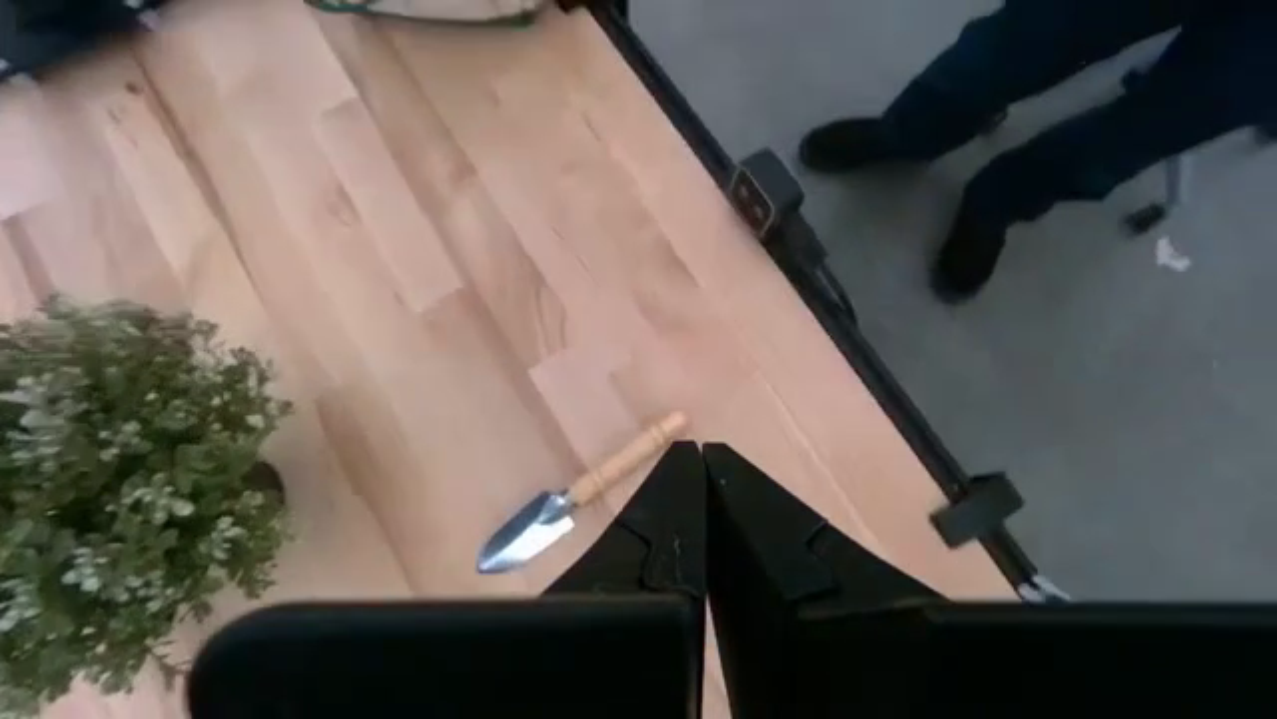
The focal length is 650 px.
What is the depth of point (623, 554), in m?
0.07
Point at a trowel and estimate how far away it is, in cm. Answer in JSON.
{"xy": [543, 522], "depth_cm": 42.8}
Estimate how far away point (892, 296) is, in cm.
134.9
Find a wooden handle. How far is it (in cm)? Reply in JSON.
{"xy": [635, 452], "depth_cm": 44.0}
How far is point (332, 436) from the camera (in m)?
0.45
